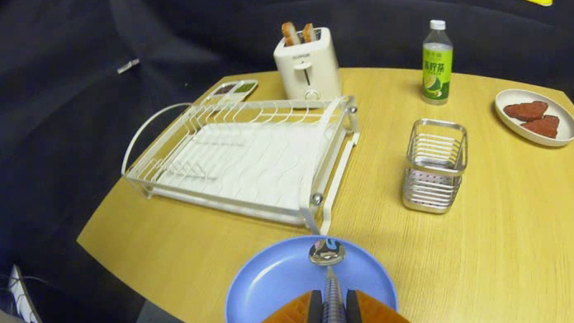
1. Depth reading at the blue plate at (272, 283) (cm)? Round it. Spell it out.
twenty-eight centimetres
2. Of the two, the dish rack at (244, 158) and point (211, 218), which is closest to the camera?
point (211, 218)
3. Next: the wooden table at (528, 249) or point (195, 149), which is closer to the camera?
the wooden table at (528, 249)
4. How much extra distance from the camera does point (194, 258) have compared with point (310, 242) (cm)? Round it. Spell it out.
eight centimetres
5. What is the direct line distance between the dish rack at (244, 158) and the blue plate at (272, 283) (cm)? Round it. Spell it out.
twenty-nine centimetres
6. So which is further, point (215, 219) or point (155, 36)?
point (155, 36)
